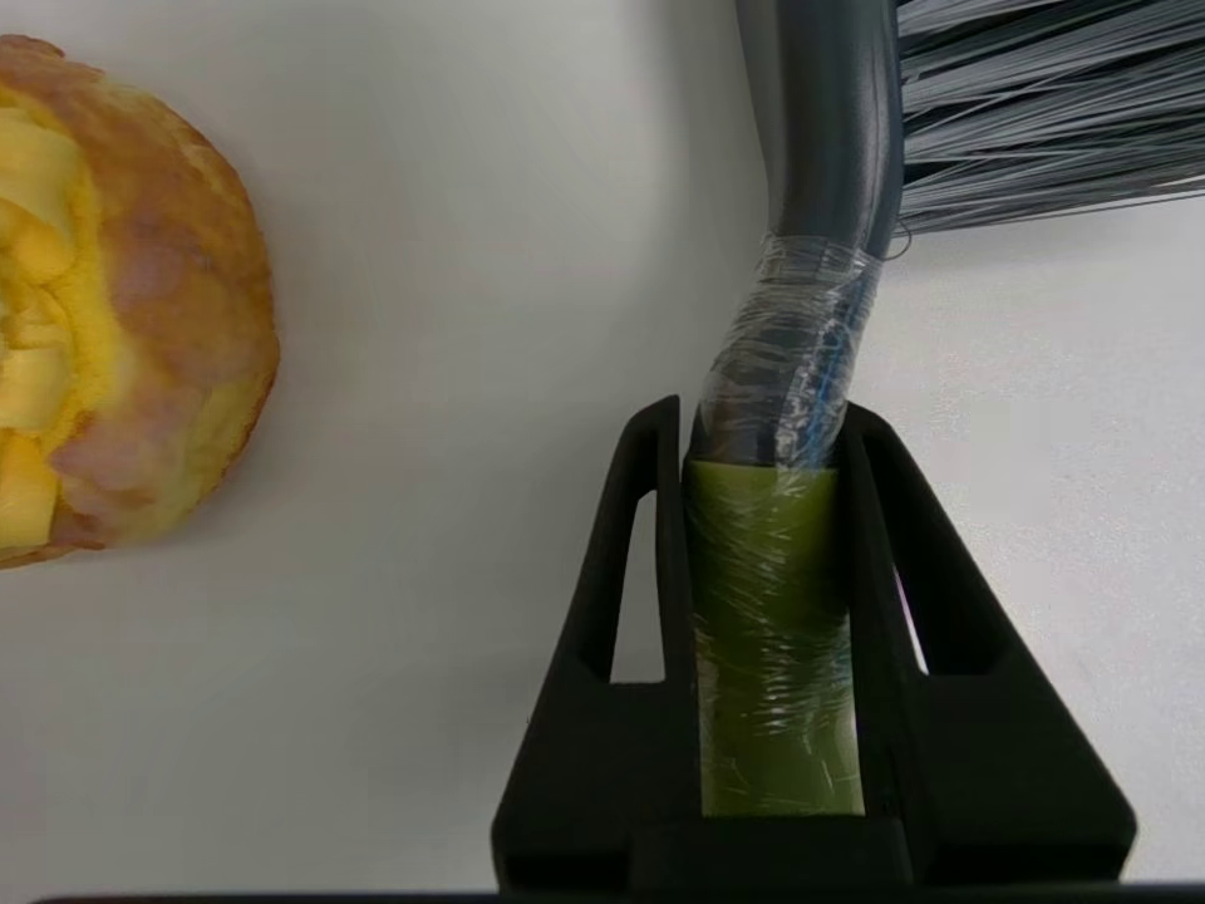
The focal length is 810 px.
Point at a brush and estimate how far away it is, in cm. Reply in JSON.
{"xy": [775, 628], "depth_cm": 10.3}
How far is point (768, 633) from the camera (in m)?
0.10
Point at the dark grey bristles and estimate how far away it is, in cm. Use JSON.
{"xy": [1090, 106], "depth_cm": 11.6}
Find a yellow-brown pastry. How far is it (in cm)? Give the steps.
Location: (48, 303)
Opposite edges: (82, 63), (82, 550)
Size in pixels = 550 - 63 = 487 px
Actual size ~ 6.9 cm
Depth = focal length * actual size / size in pixels = 810 * 6.9 / 487 = 11.5 cm
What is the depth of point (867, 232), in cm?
10.6
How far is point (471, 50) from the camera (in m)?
0.14
